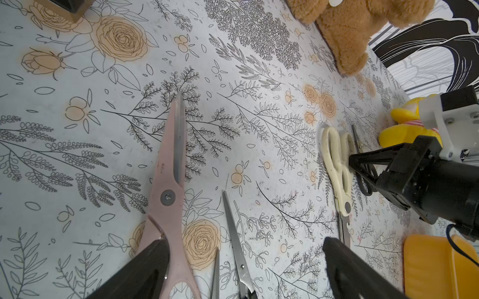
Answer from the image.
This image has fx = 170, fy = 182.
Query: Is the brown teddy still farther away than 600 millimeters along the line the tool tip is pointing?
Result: no
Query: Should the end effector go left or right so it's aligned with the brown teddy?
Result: right
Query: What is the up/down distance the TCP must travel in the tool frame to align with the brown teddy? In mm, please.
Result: up by 136 millimeters
